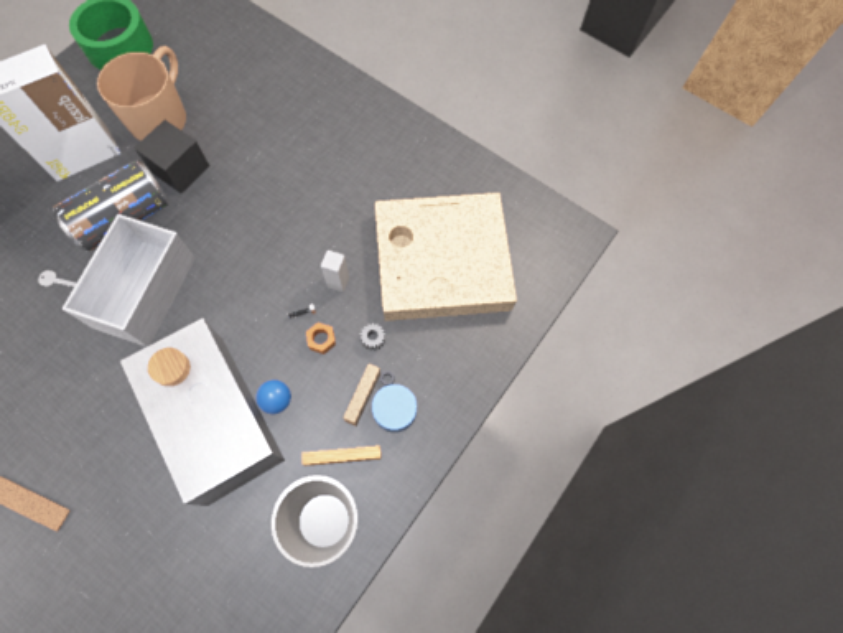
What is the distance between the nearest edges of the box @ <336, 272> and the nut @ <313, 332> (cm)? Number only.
5.3
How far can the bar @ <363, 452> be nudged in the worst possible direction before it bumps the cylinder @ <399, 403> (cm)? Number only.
2.1
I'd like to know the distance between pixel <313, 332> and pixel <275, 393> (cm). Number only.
9.1
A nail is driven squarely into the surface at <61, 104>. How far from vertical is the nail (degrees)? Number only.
90
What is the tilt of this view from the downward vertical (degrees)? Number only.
20
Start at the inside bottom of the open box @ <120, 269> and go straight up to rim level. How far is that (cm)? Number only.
6.5
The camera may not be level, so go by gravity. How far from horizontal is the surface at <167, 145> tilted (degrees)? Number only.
0
